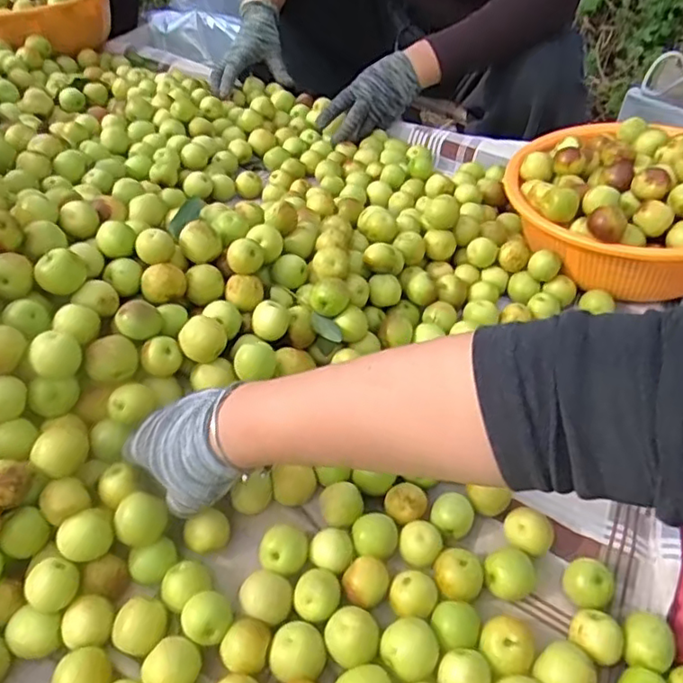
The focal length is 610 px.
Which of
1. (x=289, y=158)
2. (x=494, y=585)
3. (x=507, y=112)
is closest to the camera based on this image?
(x=494, y=585)

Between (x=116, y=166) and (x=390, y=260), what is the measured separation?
1.127 feet

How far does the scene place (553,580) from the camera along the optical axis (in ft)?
1.403

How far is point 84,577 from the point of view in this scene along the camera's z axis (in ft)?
1.314

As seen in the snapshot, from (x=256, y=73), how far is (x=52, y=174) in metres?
0.434

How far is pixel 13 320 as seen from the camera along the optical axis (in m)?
0.447

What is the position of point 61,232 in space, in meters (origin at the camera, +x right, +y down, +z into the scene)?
(-0.227, -0.089, 0.501)

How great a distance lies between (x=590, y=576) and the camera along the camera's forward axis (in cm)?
40.4

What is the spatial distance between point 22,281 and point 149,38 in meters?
1.147

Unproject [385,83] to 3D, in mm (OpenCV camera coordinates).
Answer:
(61, -352, 816)

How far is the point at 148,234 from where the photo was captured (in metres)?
0.507

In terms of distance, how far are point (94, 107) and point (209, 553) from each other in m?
0.681

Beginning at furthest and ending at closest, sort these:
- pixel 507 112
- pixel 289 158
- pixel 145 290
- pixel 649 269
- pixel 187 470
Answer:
pixel 507 112, pixel 289 158, pixel 649 269, pixel 145 290, pixel 187 470

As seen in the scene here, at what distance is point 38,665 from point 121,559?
7.5 centimetres

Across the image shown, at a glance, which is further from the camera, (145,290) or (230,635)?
(145,290)

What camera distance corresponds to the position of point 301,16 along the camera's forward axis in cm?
108.4

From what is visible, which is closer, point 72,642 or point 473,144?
point 72,642

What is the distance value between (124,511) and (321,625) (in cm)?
14.8

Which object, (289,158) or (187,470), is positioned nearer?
(187,470)

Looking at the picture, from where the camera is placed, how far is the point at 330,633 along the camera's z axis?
38.0cm

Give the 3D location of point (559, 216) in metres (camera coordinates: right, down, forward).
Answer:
(0.211, -0.122, 0.580)

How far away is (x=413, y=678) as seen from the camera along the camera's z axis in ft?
1.211

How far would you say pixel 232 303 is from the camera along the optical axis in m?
0.519
